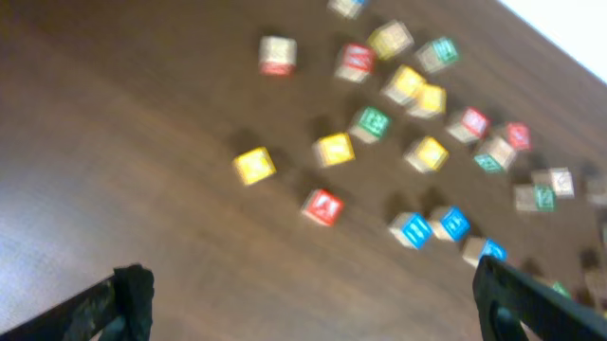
Edge to edge, the cube at (x=253, y=165) spans 3.6 cm.
